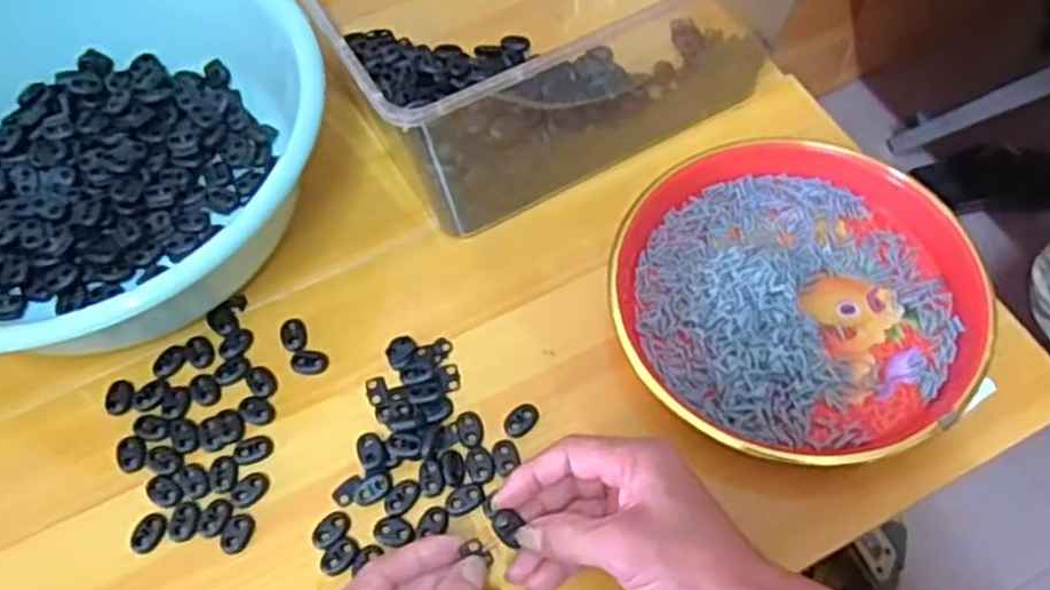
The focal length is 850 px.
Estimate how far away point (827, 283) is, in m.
0.513
